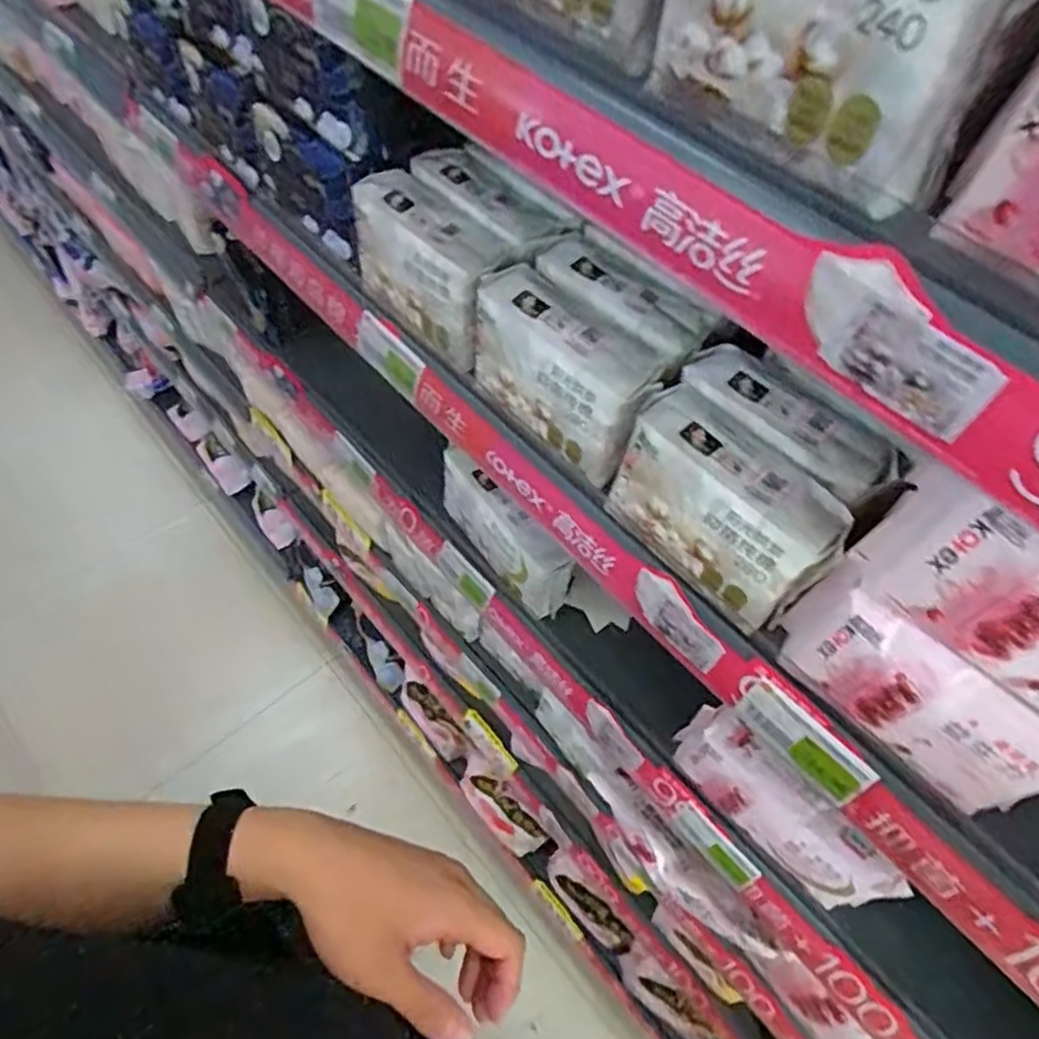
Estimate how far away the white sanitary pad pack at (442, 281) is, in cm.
51.7
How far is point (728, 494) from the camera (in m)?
0.389
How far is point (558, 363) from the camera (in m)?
0.437
